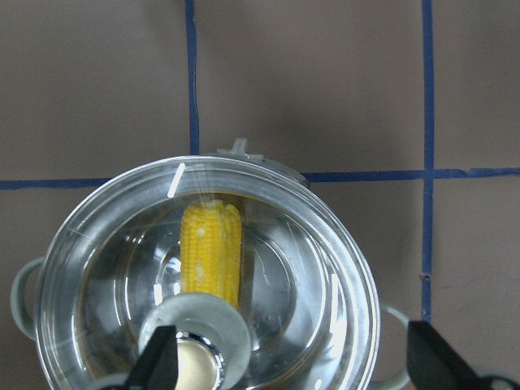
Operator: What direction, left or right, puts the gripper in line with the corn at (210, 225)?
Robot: Left, that's it.
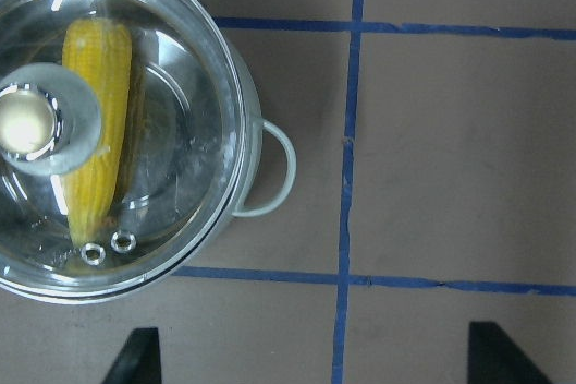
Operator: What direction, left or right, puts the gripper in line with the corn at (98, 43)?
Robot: Left, that's it.
